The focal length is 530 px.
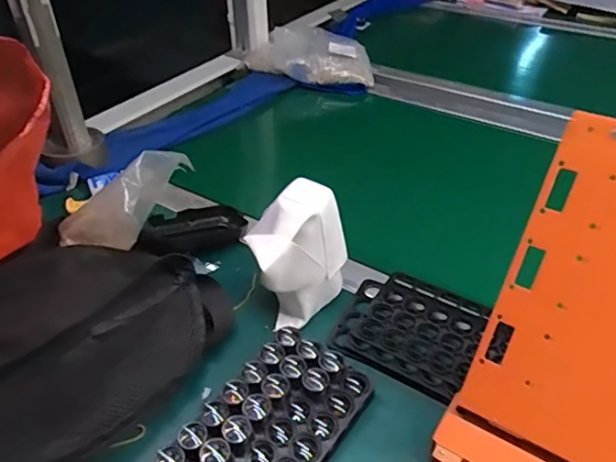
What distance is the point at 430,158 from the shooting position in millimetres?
1091

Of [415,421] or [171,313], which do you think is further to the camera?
[171,313]

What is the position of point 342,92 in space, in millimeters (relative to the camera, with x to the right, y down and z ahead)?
(62, -252, 959)

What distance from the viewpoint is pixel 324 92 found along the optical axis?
975mm

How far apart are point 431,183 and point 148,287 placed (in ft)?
2.508

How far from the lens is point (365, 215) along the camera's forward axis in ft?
3.826

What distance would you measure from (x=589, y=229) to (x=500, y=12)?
3.547 ft

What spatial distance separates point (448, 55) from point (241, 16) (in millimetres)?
775

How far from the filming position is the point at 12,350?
45.8 cm

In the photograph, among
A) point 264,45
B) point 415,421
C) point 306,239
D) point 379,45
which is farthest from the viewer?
point 379,45

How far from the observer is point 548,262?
1.249 ft

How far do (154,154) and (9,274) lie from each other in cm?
18.0

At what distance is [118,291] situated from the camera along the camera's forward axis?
0.501 metres

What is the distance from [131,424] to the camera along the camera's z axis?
1.391 ft

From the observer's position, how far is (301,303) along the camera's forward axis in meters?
0.509

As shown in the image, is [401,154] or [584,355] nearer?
[584,355]

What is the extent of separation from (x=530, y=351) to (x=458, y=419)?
76 millimetres

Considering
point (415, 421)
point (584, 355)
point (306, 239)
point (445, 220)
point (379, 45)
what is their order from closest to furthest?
point (584, 355), point (415, 421), point (306, 239), point (445, 220), point (379, 45)

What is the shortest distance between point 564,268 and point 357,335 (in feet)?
0.635

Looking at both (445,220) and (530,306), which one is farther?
(445,220)

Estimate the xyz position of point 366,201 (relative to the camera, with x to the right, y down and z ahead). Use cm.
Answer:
(12.6, -6.4, 113.8)

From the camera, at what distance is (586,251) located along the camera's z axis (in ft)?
1.217

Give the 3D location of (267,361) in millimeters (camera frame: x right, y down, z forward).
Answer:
(-35, 111, 449)
